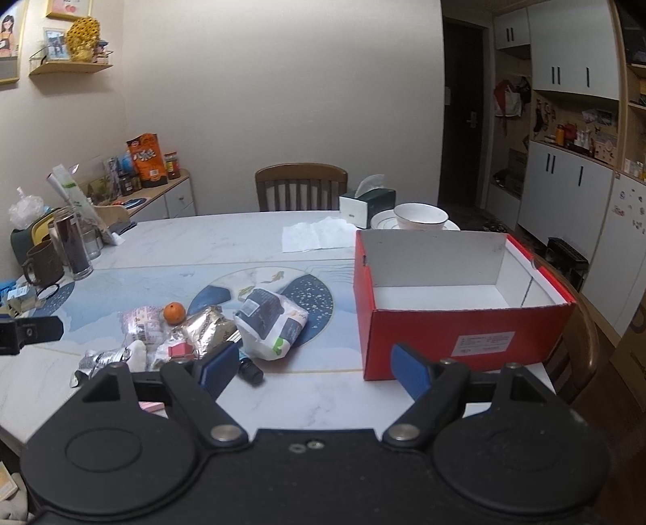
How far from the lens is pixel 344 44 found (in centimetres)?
109.9

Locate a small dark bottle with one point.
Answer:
(250, 370)

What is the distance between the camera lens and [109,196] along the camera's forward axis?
105.8 cm

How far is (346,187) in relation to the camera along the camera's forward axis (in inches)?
53.26

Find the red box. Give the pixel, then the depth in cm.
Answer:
(464, 335), 30.4 cm

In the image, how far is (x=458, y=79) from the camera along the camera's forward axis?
2.377 m

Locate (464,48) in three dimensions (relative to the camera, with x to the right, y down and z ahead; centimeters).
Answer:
(155.2, -237.9, 217.8)

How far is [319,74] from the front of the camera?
3.889 ft

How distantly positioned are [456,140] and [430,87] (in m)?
1.853

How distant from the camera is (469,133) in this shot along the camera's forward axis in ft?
8.748

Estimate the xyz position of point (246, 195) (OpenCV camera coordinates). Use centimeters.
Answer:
(-36.2, -41.8, 149.9)

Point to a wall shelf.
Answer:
(71,67)

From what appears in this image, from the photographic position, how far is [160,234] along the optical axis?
79.3cm

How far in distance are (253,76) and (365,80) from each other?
530mm

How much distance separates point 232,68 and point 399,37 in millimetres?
816

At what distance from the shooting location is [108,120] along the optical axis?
1.077m

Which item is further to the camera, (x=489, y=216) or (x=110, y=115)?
(x=489, y=216)

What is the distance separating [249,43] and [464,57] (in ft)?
8.156

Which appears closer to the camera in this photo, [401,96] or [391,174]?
[401,96]

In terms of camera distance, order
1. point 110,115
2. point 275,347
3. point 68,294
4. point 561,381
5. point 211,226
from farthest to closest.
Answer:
point 110,115 → point 211,226 → point 68,294 → point 561,381 → point 275,347
